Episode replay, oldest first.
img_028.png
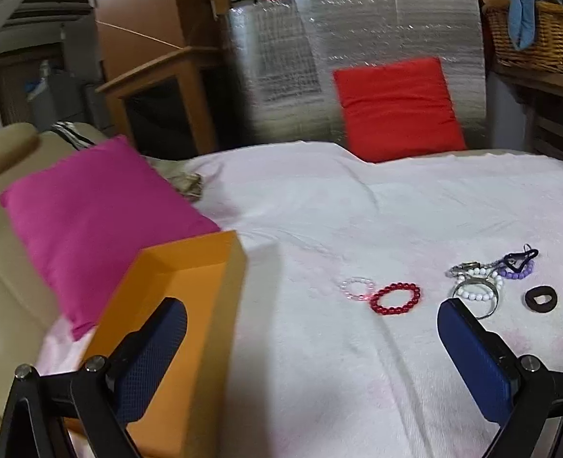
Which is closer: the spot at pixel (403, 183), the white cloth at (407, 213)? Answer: white cloth at (407, 213)
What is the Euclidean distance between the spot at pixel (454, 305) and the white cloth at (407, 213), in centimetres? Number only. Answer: 46.8
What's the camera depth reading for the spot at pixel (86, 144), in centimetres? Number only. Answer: 80.4
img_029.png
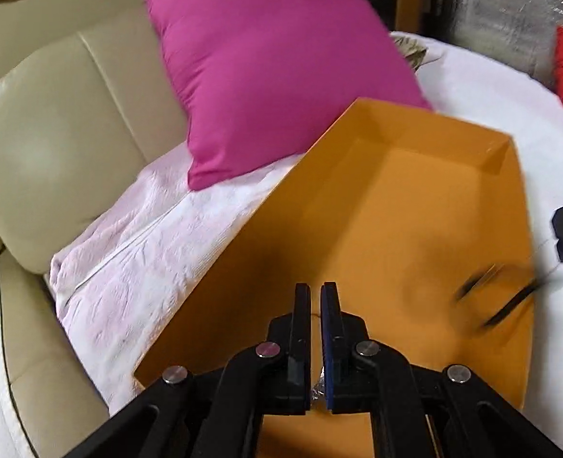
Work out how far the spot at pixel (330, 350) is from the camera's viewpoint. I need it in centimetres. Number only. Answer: 7.9
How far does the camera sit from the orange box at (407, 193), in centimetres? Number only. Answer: 28.3
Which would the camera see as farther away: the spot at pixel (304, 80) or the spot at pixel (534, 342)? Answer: spot at pixel (304, 80)
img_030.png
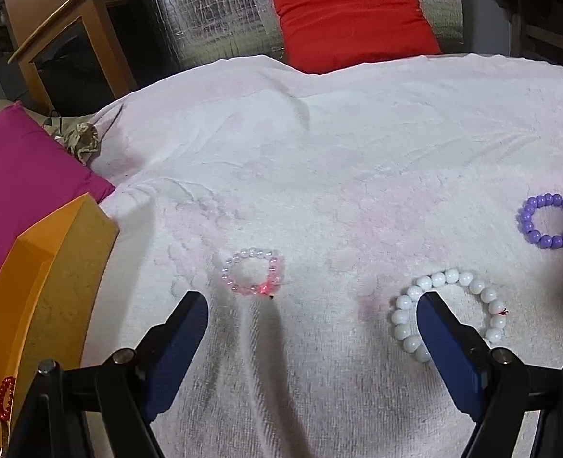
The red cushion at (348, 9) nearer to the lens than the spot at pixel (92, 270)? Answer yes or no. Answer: No.
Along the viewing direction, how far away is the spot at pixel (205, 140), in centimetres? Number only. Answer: 44.8
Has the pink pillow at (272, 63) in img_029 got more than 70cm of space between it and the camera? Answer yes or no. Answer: No.
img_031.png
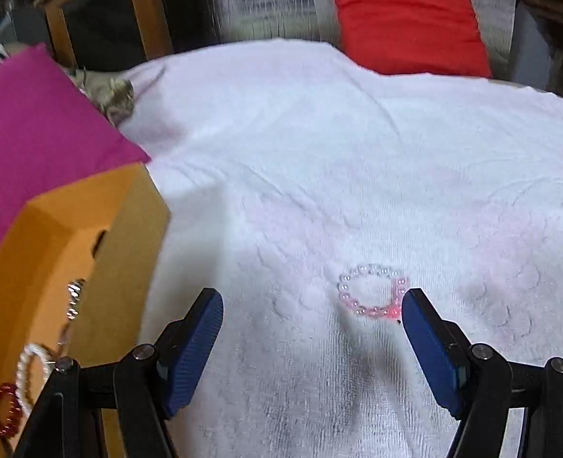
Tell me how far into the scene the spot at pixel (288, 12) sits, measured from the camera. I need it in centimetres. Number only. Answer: 72.9
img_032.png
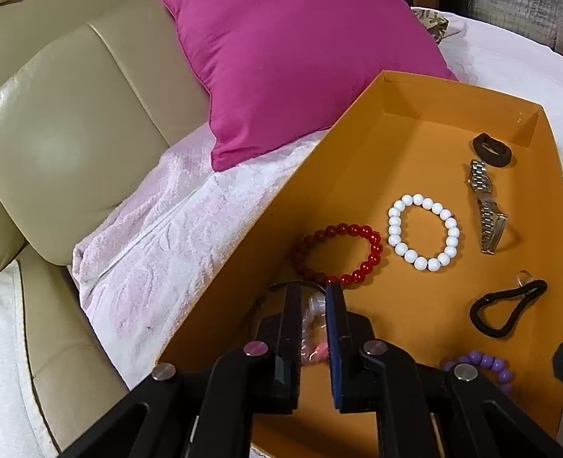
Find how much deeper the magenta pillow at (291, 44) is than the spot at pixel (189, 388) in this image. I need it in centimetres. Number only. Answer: 18.5
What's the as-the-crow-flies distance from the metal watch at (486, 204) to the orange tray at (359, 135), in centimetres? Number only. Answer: 14.4
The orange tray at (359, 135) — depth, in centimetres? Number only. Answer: 28.3
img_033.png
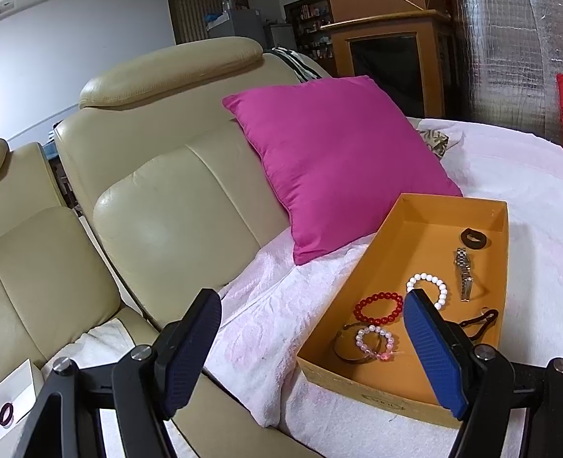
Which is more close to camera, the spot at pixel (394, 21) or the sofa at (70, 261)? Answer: sofa at (70, 261)
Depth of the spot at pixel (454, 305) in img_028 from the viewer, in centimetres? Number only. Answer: 9.3
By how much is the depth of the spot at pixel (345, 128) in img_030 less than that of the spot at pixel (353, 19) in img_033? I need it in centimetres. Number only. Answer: 53.0
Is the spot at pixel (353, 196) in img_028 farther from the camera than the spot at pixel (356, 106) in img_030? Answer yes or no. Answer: Yes.
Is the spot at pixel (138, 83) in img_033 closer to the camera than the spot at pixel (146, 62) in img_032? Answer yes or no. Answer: No.
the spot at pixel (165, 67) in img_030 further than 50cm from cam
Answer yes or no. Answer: Yes.
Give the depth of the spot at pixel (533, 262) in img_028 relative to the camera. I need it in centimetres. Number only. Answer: 31.7
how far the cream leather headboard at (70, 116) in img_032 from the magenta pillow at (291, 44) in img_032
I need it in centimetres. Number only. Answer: 27.6
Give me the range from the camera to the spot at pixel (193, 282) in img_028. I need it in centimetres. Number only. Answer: 49.3
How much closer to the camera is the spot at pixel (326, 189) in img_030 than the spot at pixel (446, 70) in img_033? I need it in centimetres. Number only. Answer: 58.4
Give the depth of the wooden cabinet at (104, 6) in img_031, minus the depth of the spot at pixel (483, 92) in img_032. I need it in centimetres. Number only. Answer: 29.6
